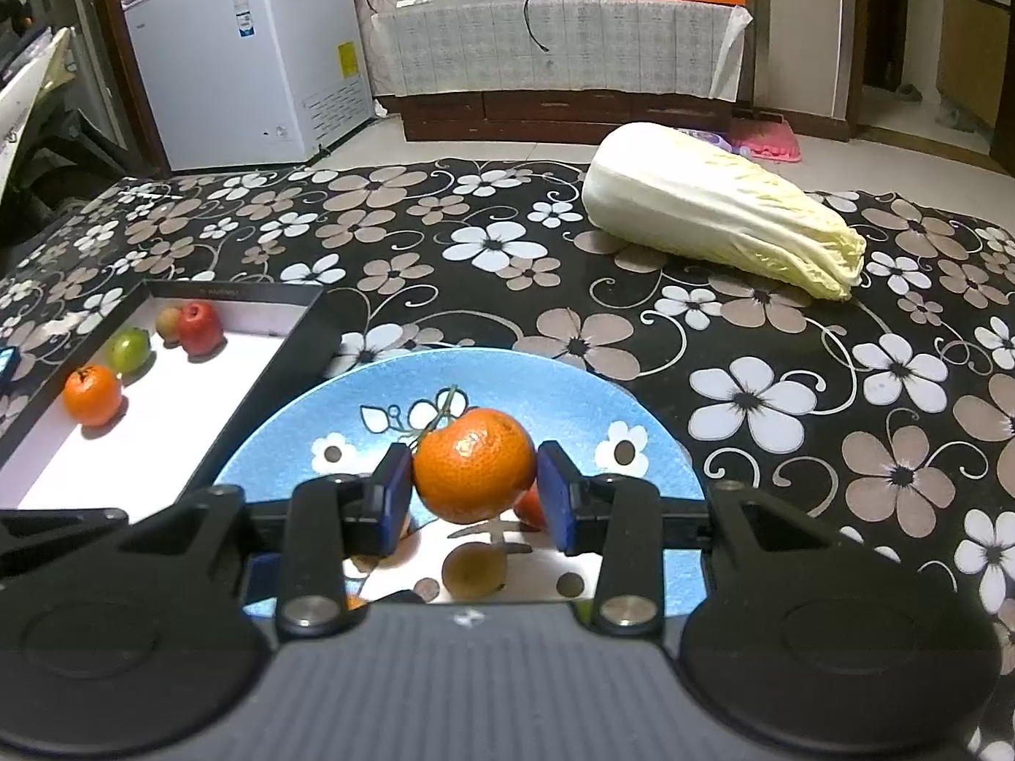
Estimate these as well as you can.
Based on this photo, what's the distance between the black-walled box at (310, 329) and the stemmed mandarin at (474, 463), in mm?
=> Roughly 192 mm.
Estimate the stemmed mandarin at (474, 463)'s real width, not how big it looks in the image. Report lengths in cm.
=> Roughly 3.3 cm.
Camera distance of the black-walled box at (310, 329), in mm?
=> Roughly 299 mm.
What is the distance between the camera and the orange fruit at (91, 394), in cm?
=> Roughly 28.2 cm.
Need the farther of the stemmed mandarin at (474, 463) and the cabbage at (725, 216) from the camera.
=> The cabbage.
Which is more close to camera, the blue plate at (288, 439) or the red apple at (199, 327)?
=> The blue plate.
